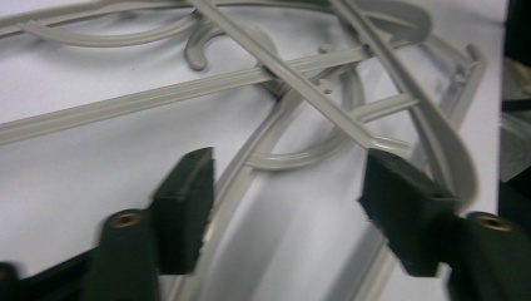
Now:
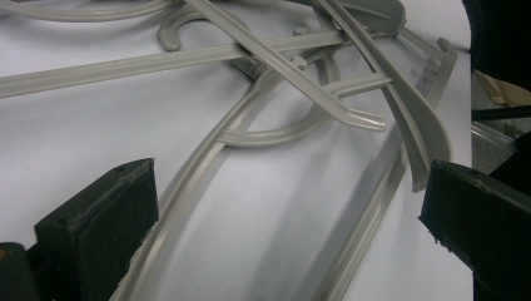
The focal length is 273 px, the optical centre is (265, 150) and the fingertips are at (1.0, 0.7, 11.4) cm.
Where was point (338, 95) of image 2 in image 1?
[364, 121]
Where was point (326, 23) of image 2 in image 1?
[350, 35]
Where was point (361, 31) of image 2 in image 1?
[386, 47]
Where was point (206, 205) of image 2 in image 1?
[235, 227]
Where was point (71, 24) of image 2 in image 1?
[103, 46]
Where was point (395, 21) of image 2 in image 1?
[422, 33]
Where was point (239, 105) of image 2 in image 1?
[266, 127]
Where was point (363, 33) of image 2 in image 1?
[389, 48]
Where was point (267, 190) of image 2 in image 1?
[292, 212]
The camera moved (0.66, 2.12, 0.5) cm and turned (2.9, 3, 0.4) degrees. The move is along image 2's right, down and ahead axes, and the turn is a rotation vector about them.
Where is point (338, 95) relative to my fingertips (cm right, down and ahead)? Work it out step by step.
Same point in image 1: (364, 121)
Lens distortion: small
With the camera's turn undone = (364, 121) rotated by (-2.9, -3, -0.4) degrees = (348, 135)
Parallax in y = 135 - 95 = 40 px
Pixels from centre = 135 - 150 = -15 px
Depth = (focal length · move down - pixels from centre · move ahead) / parallax = (273 · 2.12 - (-15) · 0.5) / 40 = (578.76 - (-7.5)) / 40 = 586.26 / 40 = 14.7 cm
Right of the camera = (x - centre x) · depth / focal length = (338 - 265) · 14.7 / 273 = 3.9 cm
Down from the camera = (y - centre y) · depth / focal length = (95 - 150) · 14.7 / 273 = -3.0 cm
From the fingertips = (right, down, depth) - fingertips = (3.9, -3.0, 14.7) - (1.0, 0.7, 11.4) = (2.9, -3.7, 3.3) cm
Would the fingertips close on that exact spot? no
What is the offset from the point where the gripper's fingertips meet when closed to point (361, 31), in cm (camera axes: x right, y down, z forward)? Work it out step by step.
Same point in image 1: (386, 47)
Lens distortion: small
With the camera's turn undone = (386, 47) rotated by (-2.9, -3, -0.4) degrees = (367, 64)
Parallax in y = 64 - 31 = 33 px
Pixels from centre = 64 - 150 = -86 px
Depth = (focal length · move down - pixels from centre · move ahead) / parallax = (273 · 2.12 - (-86) · 0.5) / 33 = (578.76 - (-43)) / 33 = 621.76 / 33 = 18.8 cm
Right of the camera = (x - centre x) · depth / focal length = (361 - 265) · 18.8 / 273 = 6.6 cm
Down from the camera = (y - centre y) · depth / focal length = (31 - 150) · 18.8 / 273 = -8.2 cm
From the fingertips = (right, down, depth) - fingertips = (6.6, -8.2, 18.8) - (1.0, 0.7, 11.4) = (5.6, -8.9, 7.4) cm
Would the fingertips close on that exact spot? no
